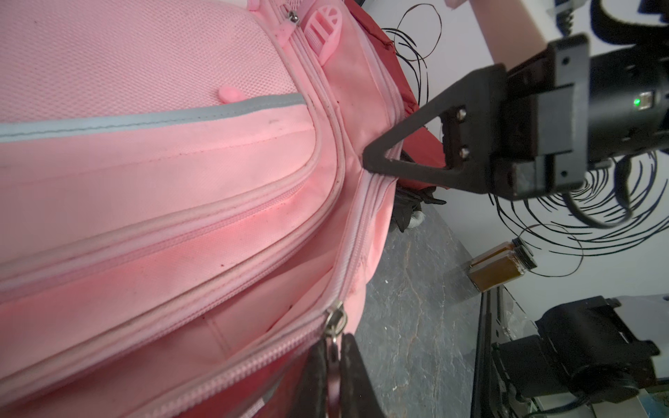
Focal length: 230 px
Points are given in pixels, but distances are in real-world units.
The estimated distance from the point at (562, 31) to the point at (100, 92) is 212 mm.
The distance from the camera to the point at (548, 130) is 108 mm.
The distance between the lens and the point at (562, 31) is 114 mm.
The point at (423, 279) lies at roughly 351 mm from the camera.
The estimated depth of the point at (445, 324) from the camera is 321 mm.
